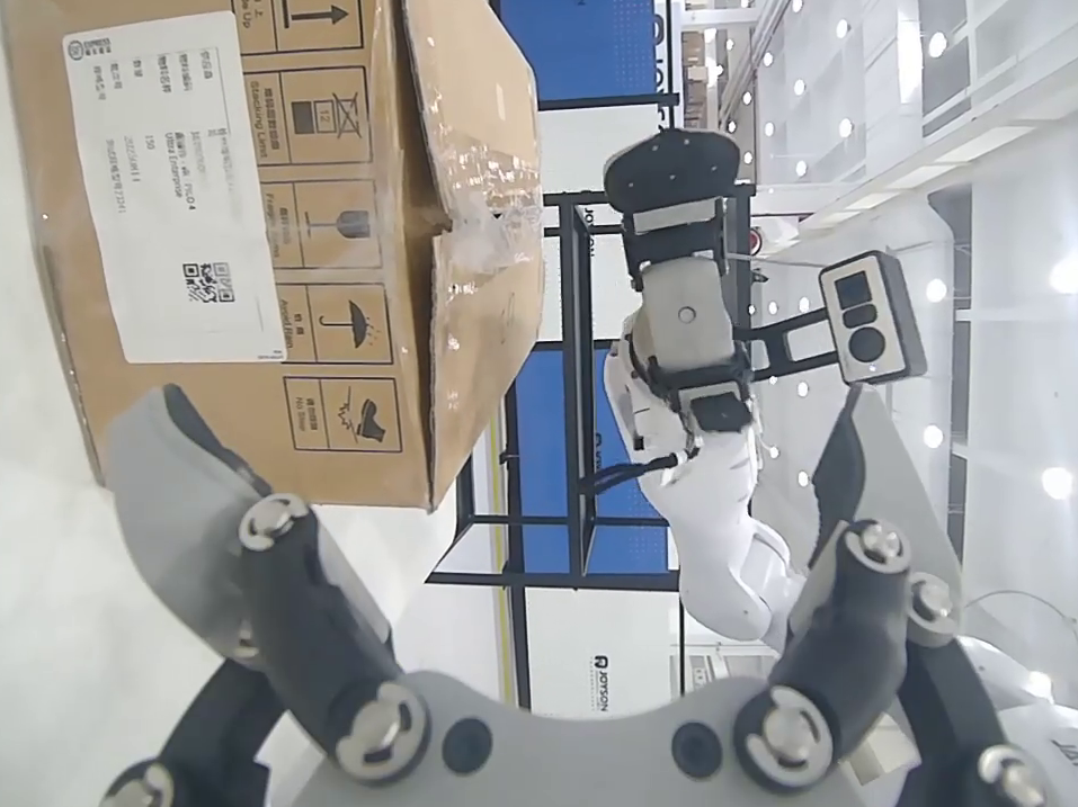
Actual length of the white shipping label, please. about 5.0 in
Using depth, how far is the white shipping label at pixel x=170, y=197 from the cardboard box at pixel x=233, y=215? about 1.0 in
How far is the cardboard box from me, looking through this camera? about 7.8 in
